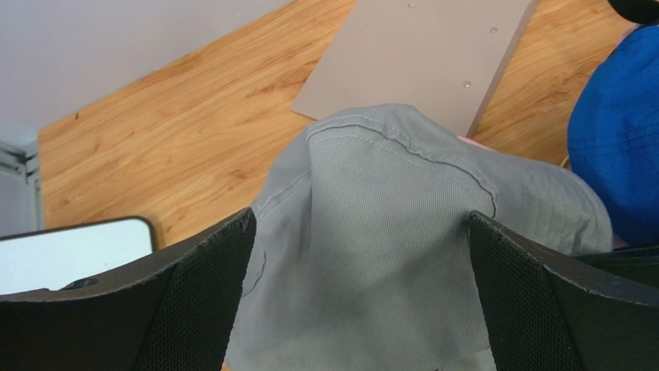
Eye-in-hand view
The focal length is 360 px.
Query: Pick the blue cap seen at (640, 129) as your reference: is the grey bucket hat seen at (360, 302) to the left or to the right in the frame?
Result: left
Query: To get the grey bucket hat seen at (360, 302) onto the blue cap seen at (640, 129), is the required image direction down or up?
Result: up
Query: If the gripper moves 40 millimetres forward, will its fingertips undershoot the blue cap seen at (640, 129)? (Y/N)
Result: Y
